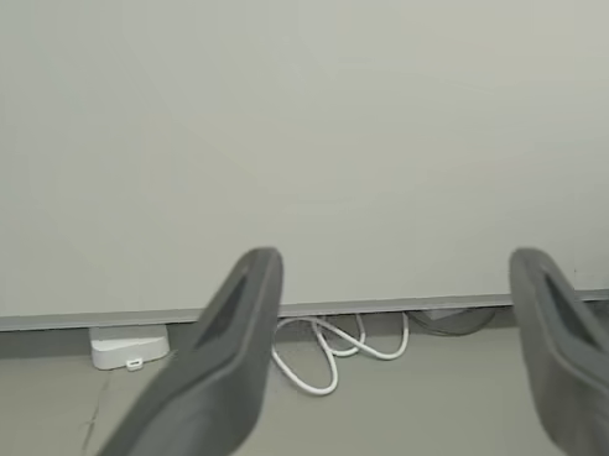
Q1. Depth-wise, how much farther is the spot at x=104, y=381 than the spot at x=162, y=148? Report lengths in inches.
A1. 4.1 in

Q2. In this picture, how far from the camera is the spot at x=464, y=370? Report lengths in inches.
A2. 31.4 in

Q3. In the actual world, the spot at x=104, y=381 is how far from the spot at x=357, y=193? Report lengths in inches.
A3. 15.0 in

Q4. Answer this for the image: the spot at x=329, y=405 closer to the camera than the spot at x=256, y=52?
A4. No

